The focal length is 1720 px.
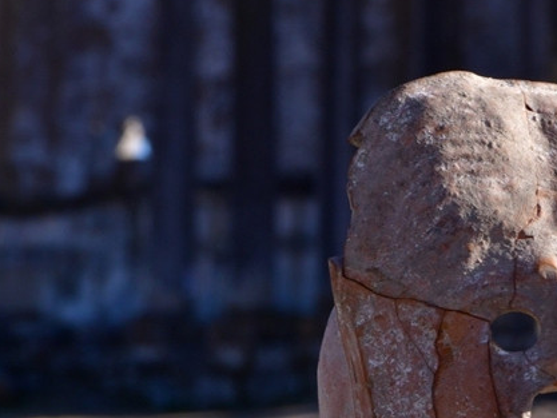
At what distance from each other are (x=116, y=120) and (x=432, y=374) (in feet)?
73.8

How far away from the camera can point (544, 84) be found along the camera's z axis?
4707mm

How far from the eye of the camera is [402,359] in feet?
14.3

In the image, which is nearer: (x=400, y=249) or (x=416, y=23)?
(x=400, y=249)

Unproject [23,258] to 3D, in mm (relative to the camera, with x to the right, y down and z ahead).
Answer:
(-3932, 765, 26968)

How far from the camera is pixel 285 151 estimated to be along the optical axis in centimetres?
2450

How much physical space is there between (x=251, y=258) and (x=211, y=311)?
982 mm

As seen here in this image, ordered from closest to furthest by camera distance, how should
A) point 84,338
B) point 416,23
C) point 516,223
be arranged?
point 516,223
point 416,23
point 84,338

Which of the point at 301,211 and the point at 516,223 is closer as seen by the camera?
the point at 516,223

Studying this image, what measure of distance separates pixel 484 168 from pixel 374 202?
29cm

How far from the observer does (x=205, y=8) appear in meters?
25.6

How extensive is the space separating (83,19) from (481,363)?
75.7 ft

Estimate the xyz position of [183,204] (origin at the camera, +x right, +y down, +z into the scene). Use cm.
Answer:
(-120, -5, 2195)

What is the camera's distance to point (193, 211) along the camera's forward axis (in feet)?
72.5

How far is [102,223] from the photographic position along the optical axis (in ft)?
86.5

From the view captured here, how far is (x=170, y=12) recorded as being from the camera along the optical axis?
2196cm

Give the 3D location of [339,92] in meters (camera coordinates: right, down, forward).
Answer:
(0.76, -1.44, 21.41)

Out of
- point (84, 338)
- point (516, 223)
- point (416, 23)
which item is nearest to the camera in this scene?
point (516, 223)

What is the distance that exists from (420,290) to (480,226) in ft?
0.73

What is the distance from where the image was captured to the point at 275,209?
22.5 metres

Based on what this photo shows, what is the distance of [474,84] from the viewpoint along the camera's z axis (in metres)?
4.46

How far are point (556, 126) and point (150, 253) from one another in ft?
62.4

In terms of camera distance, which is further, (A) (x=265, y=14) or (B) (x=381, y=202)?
(A) (x=265, y=14)
